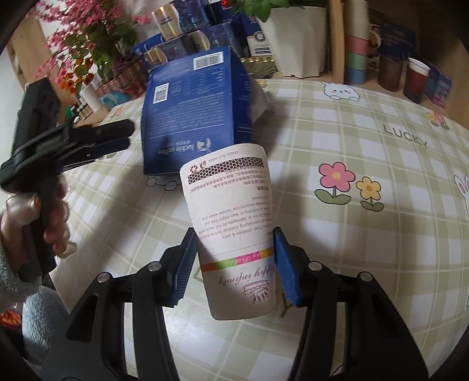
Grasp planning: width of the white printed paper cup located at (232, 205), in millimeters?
Just about 46mm.
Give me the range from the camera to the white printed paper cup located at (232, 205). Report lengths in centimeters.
10.6cm, roughly.
